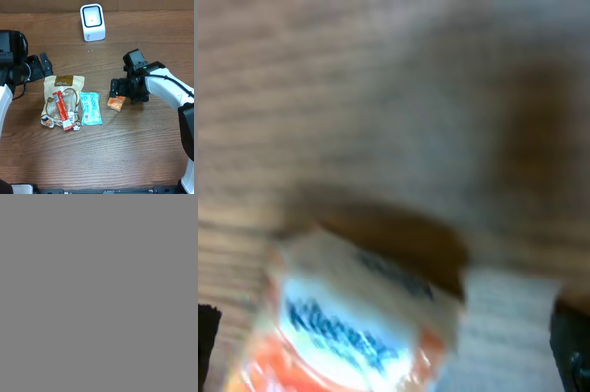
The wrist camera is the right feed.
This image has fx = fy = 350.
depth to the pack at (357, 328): 84 millimeters
